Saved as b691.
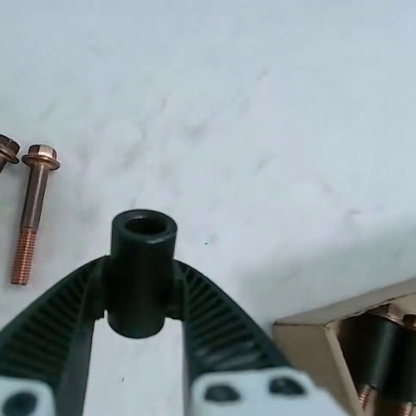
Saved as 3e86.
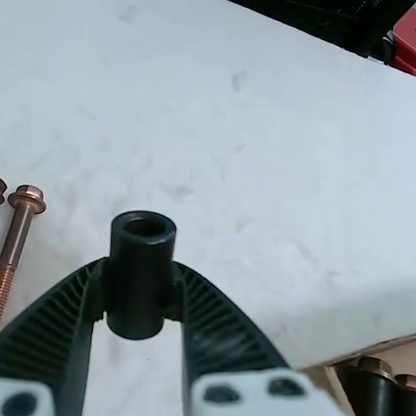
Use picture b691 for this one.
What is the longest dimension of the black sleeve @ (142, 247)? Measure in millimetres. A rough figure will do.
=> 42
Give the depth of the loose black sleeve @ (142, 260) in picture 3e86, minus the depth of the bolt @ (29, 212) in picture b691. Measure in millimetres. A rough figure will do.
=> -86
